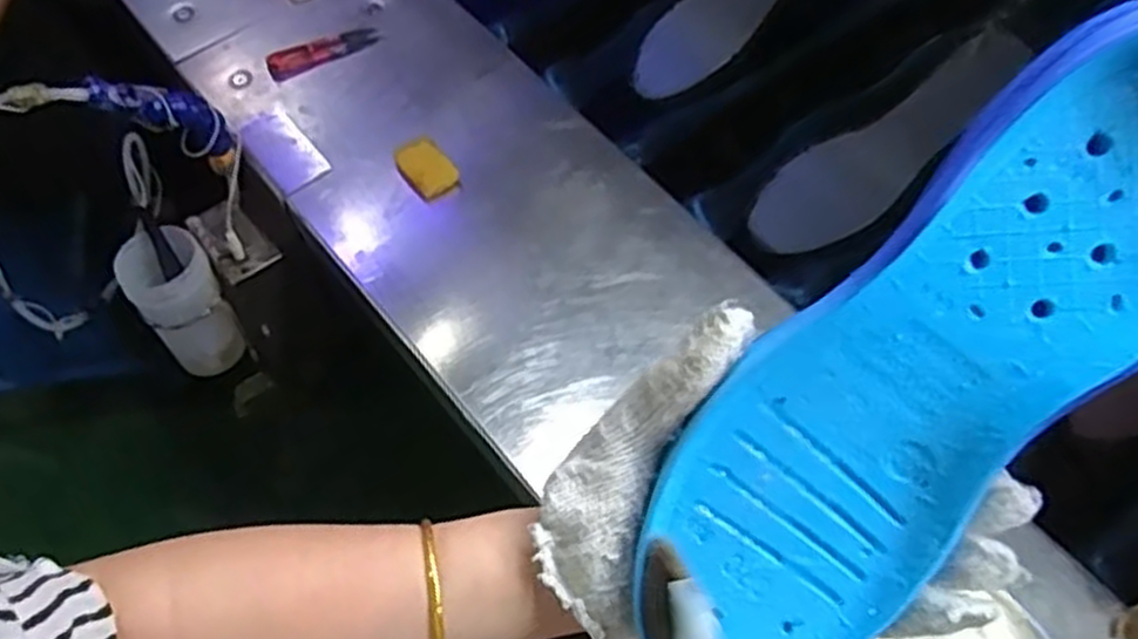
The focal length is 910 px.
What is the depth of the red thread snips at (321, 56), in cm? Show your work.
Opposite edges: (267, 71), (378, 33)
True size ≈ 10.4 cm
Apparent size = √((378 - 267)² + (71 - 33)²) = 117 px
Depth = focal length · true size / apparent size = 910 · 10.4 / 117 = 80.9 cm
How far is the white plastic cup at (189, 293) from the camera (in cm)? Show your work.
Opposite edges: (133, 234), (236, 366)
True size ≈ 15.0 cm
Apparent size = √((236 - 133)² + (366 - 234)²) = 167 px
Depth = focal length · true size / apparent size = 910 · 15.0 / 167 = 81.7 cm
